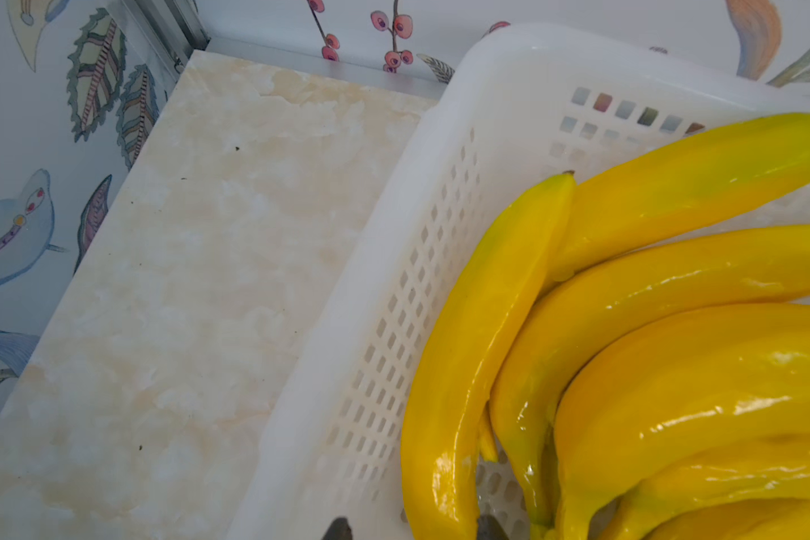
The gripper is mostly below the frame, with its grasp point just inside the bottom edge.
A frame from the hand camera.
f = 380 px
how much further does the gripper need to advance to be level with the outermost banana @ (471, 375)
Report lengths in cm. About 7.2cm along the axis.
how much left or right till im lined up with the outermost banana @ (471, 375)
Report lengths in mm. Something like 23mm right.
